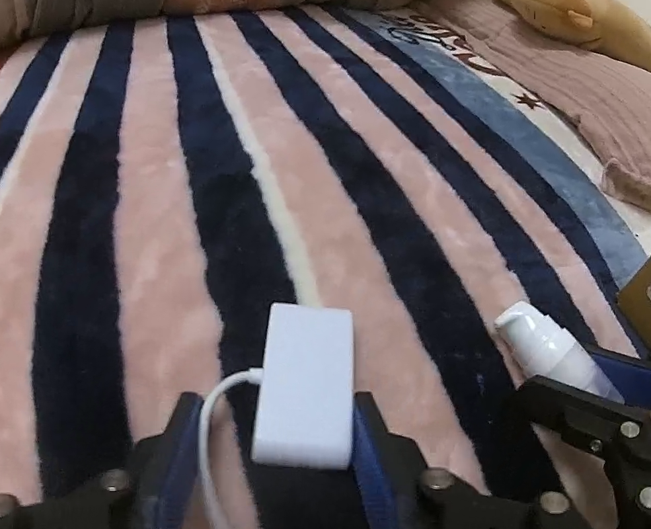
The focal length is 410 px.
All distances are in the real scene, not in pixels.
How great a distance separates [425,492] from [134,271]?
125mm

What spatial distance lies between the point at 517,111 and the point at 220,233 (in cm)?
31.3

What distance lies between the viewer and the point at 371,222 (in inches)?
7.26

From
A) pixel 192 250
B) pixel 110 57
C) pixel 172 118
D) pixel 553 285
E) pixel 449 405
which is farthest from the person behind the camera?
pixel 110 57

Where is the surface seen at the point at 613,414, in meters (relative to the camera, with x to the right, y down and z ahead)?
(0.098, 0.046, 0.103)

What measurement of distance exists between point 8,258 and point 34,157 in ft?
0.27

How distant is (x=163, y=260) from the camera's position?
147 millimetres

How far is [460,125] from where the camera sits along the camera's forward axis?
0.921ft

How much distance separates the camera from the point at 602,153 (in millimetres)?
295

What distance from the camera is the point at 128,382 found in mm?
113

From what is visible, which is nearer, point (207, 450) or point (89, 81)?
point (207, 450)

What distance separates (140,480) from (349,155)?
19.0 centimetres

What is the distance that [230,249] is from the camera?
15.7 cm

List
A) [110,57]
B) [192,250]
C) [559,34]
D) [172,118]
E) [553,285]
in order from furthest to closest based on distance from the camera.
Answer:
1. [559,34]
2. [110,57]
3. [172,118]
4. [553,285]
5. [192,250]

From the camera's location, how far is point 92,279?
5.32 inches

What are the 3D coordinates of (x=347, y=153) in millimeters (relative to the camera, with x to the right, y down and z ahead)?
(13, -62, 221)

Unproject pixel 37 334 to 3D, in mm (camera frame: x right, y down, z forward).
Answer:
(-101, 23, 114)

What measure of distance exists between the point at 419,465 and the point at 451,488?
0.042ft

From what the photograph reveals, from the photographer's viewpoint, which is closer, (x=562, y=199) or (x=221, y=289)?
(x=221, y=289)

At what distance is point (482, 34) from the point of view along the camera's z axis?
447mm

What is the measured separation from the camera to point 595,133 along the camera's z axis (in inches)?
11.87

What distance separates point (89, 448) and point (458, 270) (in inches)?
6.33

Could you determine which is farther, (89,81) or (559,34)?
(559,34)
